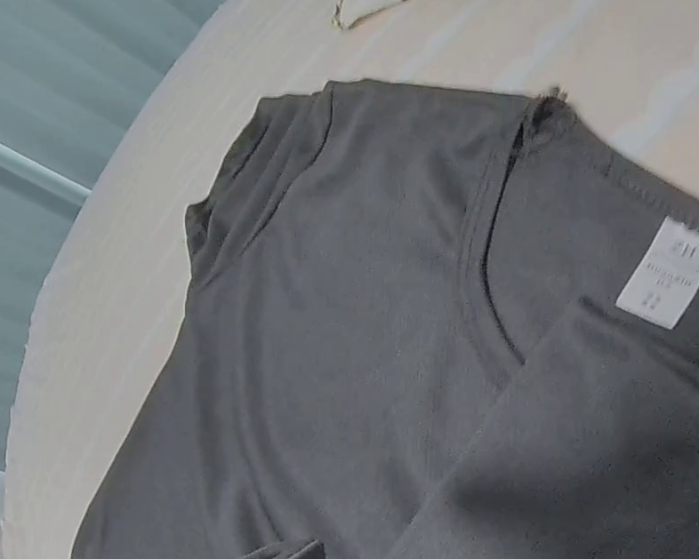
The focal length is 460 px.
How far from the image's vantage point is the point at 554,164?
0.158 m

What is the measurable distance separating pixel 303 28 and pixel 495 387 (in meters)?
0.436

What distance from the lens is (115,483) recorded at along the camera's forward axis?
34.9cm

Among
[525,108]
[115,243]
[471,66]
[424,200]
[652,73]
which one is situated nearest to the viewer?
[652,73]

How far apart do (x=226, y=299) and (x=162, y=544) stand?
0.511ft

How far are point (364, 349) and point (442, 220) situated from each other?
0.062 meters

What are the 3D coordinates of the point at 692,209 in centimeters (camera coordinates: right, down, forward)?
(10.0, -2.3, 11.1)

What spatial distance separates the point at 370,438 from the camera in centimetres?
17.2

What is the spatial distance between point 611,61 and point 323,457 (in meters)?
0.202

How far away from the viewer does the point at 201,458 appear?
258 millimetres

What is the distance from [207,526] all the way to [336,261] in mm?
153

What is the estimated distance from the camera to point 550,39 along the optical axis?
0.189 m

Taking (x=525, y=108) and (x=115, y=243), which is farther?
(x=115, y=243)

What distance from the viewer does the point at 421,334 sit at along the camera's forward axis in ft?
0.565

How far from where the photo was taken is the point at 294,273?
0.249 meters

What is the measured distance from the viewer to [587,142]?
0.486 ft

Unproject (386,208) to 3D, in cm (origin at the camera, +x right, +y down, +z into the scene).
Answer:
(1.6, -3.3, 21.4)

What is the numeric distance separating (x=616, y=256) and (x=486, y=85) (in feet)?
0.393

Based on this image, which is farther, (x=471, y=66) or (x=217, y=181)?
(x=217, y=181)

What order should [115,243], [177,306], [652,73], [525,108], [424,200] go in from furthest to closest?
[115,243]
[177,306]
[424,200]
[525,108]
[652,73]

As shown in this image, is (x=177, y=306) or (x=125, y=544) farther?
(x=177, y=306)

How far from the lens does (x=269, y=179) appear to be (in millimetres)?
302

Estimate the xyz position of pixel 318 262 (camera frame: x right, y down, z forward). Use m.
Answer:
(-0.015, -0.008, 0.237)
